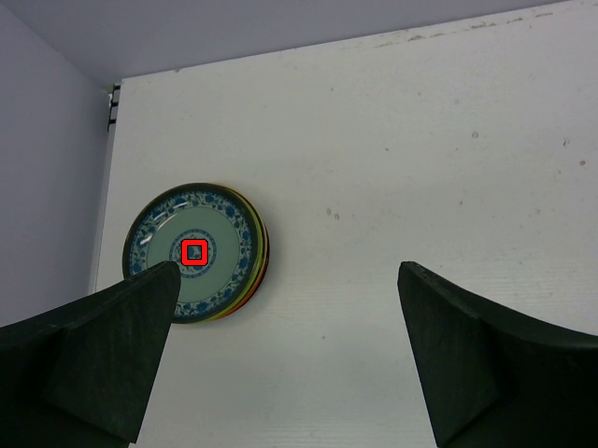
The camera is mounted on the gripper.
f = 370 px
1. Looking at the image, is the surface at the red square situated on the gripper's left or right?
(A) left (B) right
(A)
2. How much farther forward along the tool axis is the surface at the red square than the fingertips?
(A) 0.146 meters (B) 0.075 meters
(A)
